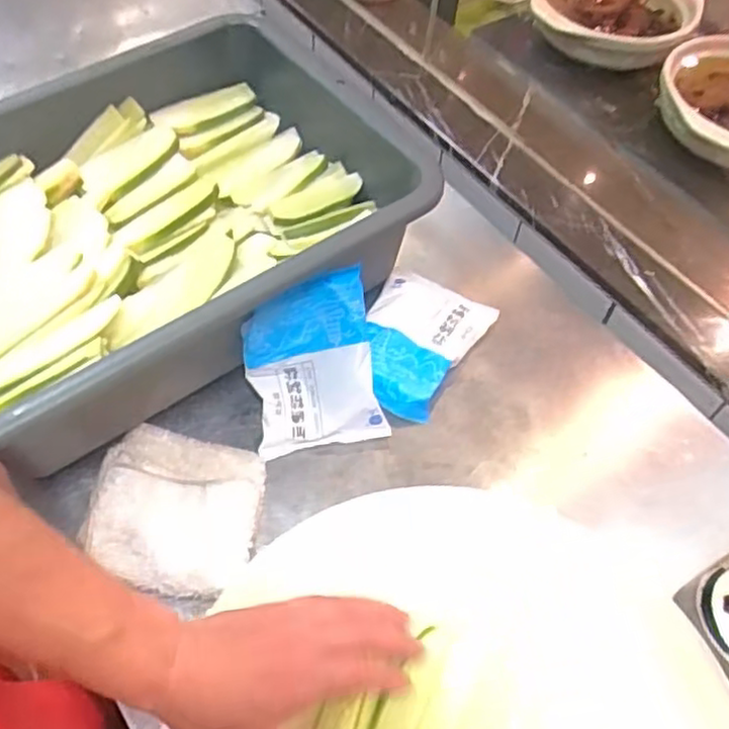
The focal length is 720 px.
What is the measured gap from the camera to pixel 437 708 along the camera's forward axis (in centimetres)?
51.8

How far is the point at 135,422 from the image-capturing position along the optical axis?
674 millimetres

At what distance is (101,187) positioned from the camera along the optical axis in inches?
29.97

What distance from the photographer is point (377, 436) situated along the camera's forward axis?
2.283 ft

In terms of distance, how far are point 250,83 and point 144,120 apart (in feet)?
0.48

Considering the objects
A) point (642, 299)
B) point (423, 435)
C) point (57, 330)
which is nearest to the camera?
point (57, 330)

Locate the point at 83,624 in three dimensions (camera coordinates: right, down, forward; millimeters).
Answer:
(-154, 142, 386)

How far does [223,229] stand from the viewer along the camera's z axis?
735 mm

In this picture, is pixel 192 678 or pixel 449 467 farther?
pixel 449 467

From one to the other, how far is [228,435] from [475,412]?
24.8cm

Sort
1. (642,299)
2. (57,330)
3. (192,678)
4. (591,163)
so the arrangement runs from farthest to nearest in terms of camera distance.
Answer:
(591,163)
(642,299)
(57,330)
(192,678)

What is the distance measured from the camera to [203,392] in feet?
2.33

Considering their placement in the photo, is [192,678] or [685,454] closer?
[192,678]

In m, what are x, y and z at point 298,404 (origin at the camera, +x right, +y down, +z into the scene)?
(-0.063, 0.039, 0.683)

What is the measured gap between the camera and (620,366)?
31.61 inches

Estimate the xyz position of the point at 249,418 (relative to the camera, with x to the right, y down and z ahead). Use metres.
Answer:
(-0.114, 0.053, 0.703)

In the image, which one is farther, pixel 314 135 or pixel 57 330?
pixel 314 135

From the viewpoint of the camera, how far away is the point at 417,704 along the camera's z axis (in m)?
0.51

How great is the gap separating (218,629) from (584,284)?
59.2cm

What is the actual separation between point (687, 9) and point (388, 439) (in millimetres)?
889

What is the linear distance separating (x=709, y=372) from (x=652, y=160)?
1.316ft

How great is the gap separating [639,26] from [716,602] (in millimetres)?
892

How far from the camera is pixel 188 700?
16.17 inches
